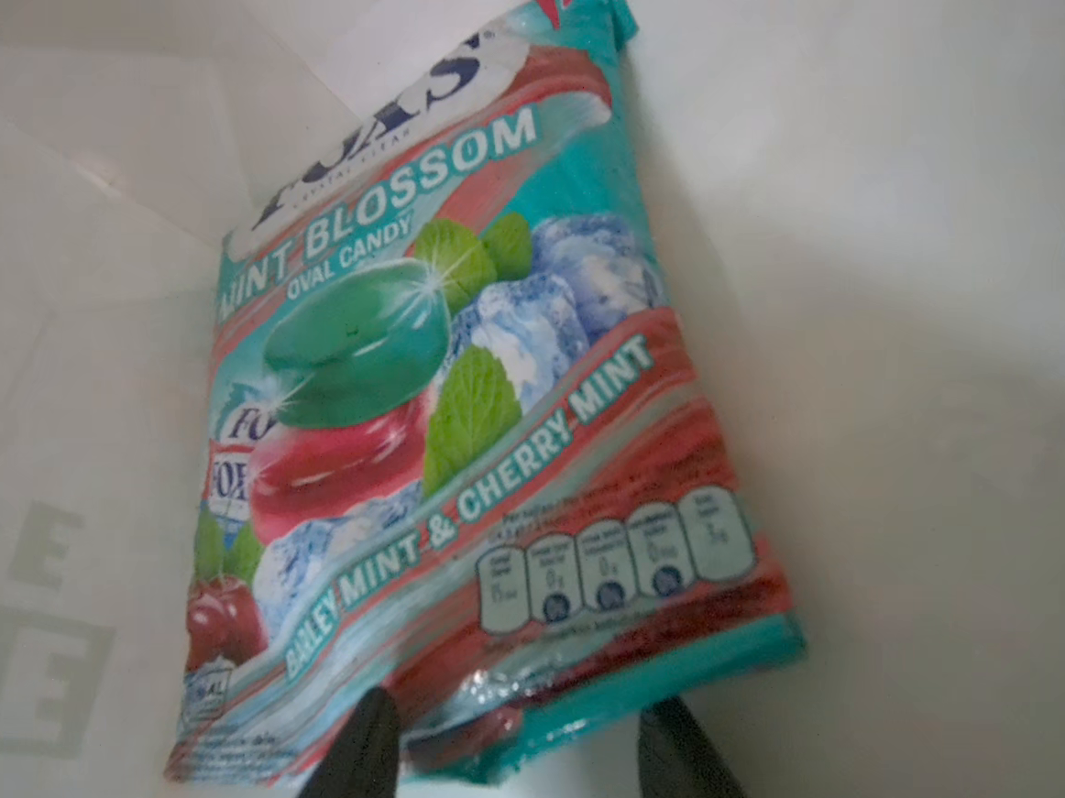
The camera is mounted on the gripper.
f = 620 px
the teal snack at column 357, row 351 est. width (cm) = 3.1
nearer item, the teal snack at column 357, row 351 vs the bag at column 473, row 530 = bag
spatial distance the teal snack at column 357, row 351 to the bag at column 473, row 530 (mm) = 46
